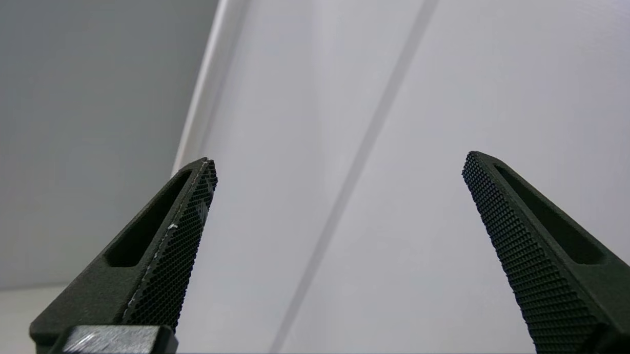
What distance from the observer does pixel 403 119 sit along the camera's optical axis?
1.214ft

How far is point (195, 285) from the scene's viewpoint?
1.996 feet

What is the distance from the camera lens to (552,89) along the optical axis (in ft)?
0.938

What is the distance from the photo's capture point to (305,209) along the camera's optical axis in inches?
17.85

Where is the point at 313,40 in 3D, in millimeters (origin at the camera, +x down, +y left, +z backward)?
(-182, 2, -443)

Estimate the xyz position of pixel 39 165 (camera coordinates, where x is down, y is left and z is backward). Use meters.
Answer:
(-0.020, 0.491, -0.588)

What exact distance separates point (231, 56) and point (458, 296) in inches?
18.72

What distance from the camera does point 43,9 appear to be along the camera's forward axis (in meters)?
0.497

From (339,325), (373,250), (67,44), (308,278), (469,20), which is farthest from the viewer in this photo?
(67,44)

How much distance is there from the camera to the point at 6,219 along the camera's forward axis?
599 millimetres

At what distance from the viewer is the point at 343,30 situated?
41.4 cm

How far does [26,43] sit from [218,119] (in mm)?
301

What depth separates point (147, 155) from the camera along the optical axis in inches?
26.84

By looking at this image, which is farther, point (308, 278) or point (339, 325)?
point (308, 278)

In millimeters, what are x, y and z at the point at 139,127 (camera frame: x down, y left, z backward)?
(-97, 343, -647)

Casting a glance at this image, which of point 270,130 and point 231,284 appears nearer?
point 270,130

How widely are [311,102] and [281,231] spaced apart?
186mm

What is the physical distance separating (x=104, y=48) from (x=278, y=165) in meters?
0.371

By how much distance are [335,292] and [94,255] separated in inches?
23.08

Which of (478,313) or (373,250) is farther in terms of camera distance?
(373,250)

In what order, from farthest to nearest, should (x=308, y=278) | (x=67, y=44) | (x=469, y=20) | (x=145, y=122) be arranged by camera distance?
(x=145, y=122) → (x=67, y=44) → (x=308, y=278) → (x=469, y=20)

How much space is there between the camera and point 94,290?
0.231ft

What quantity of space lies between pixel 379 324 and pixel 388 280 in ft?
0.179
